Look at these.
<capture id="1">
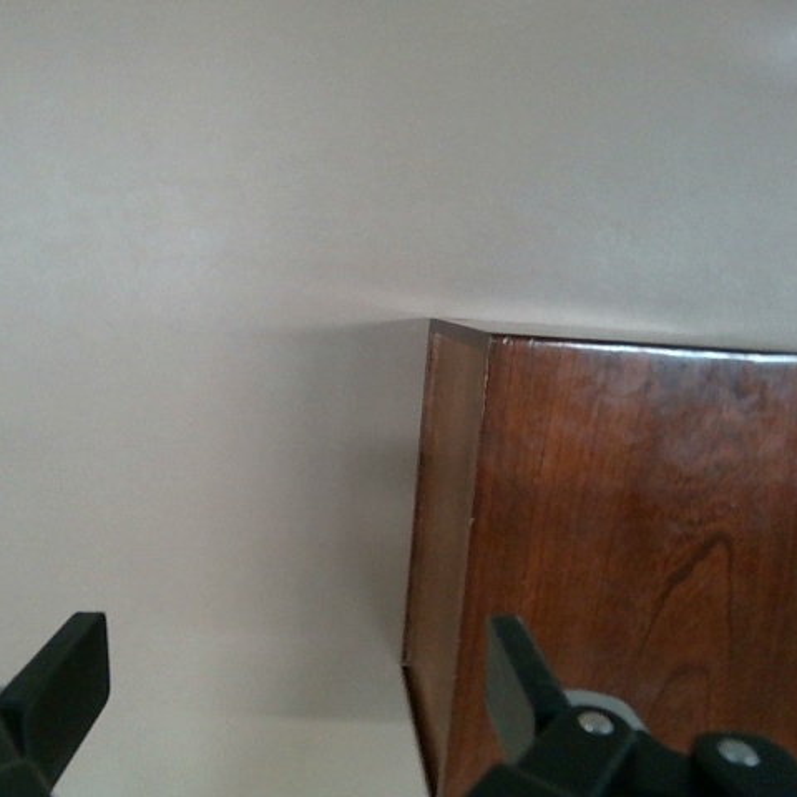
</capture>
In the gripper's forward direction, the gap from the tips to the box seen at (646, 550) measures 23.2 cm.
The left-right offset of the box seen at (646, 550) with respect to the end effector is 20.3 cm to the right.
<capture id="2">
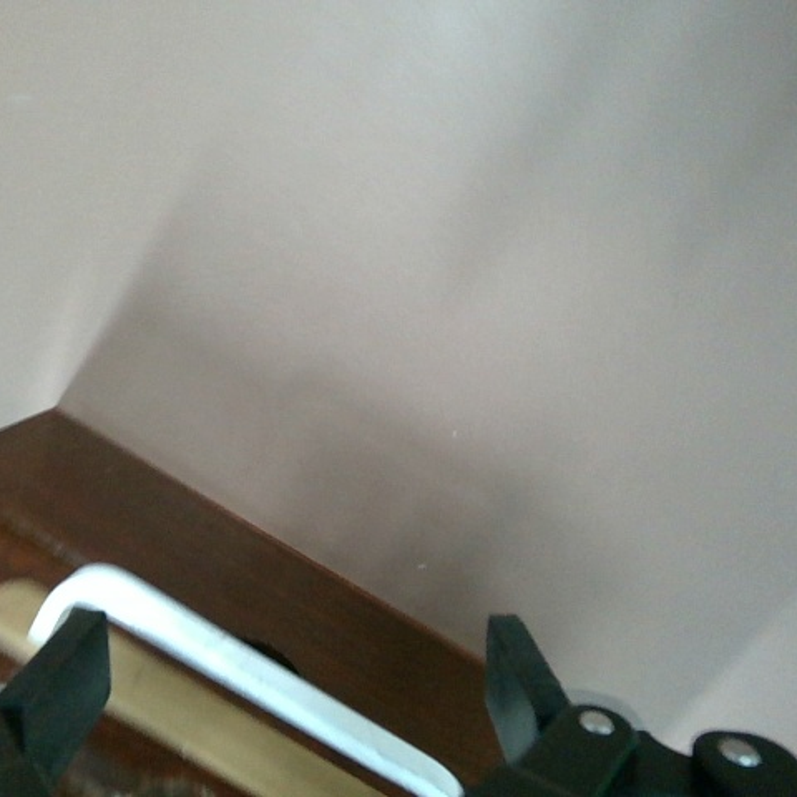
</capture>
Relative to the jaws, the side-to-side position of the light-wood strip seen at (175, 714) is 4.6 cm to the left.
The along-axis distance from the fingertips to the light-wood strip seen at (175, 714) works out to 5.2 cm.
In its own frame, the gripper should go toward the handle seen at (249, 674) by 1.9 cm to the left and 3.2 cm down.
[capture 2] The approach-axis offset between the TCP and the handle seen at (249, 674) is 4.7 cm.
